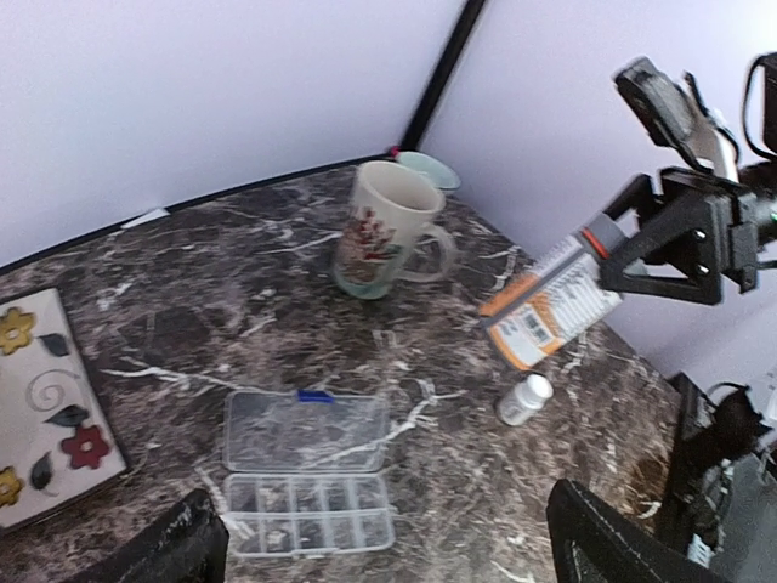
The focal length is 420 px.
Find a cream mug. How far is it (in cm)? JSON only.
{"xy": [366, 242], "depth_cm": 42.6}
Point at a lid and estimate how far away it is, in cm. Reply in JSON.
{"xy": [306, 431], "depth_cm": 34.8}
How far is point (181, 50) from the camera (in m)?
0.363
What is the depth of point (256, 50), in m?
0.437
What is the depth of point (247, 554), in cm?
25.6
